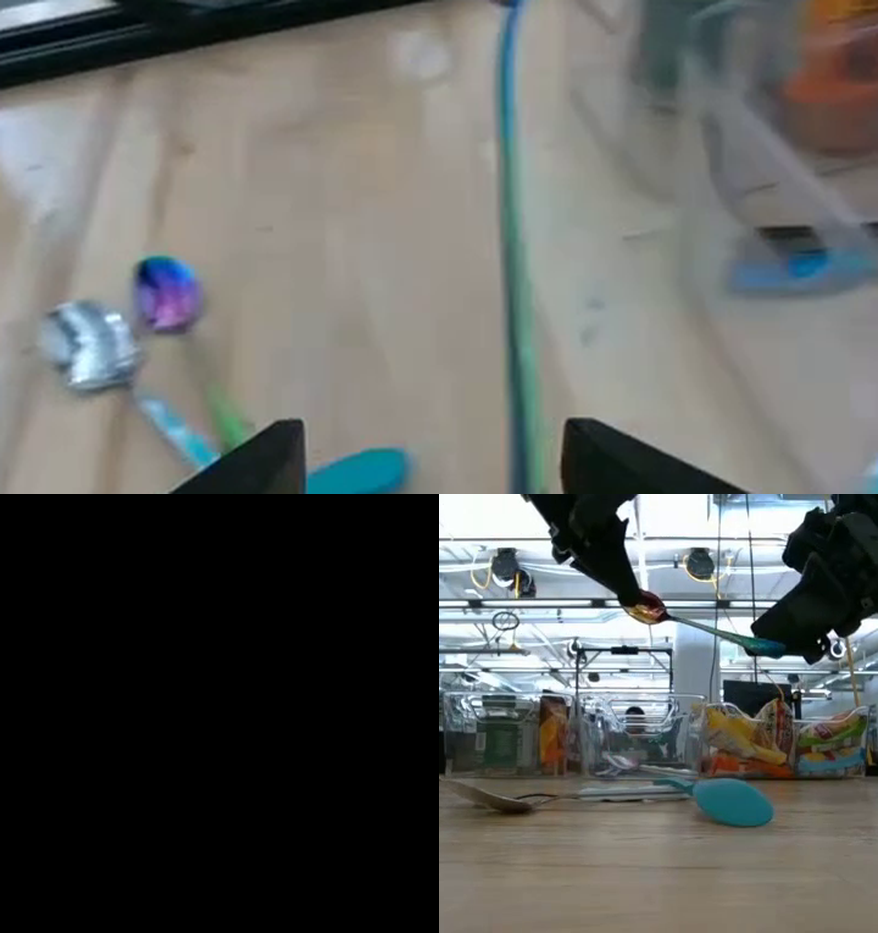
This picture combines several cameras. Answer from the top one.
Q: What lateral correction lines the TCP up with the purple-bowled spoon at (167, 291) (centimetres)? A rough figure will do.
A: Maybe 11 centimetres to the left.
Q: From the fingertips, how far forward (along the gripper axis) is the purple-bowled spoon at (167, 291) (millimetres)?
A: About 228 millimetres along the axis.
